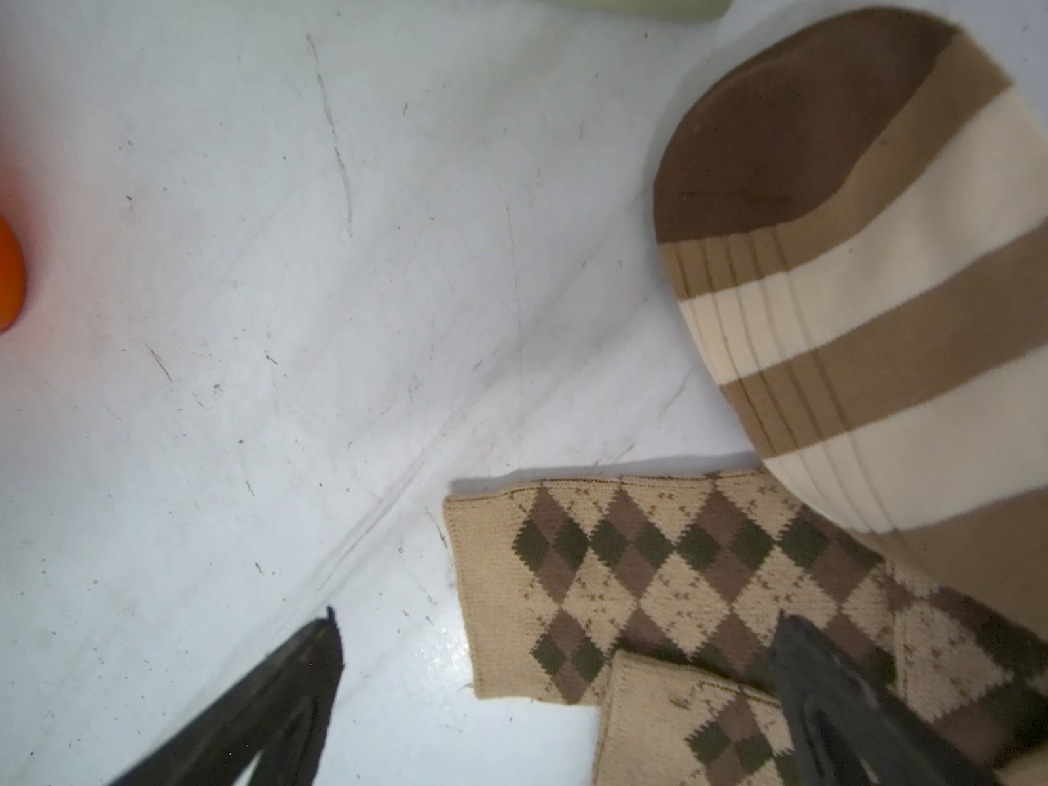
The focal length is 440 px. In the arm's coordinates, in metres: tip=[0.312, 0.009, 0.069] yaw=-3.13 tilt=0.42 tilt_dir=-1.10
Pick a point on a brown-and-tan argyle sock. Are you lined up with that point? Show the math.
Brown-and-tan argyle sock: at (661, 568)
Spot straight below the gripper: (587, 539)
Error right in the picture: about 0.024 m
Error up in the picture: about -0.006 m
Picture right, in the arm's axes = (cos(yaw), sin(yaw)) = (cos(-3.13), sin(-3.13)) = (-1.000, -0.012)
Picture up, in the arm's axes = (-sin(yaw), cos(yaw)) = (0.012, -1.000)
Move = error right * picture right + error up * picture up = 0.024 * (-1.000, -0.012) + (-0.006) * (0.012, -1.000) = (-0.024, 0.006) m
Target = tip + move = (0.312, 0.009) + (-0.024, 0.006) = (0.288, 0.015) m
Length of the move = sqrt((-0.024)^2 + 0.006^2) = 0.025 m
Lined up (within 0.02 m)? 0.025 >= 0.02, so no
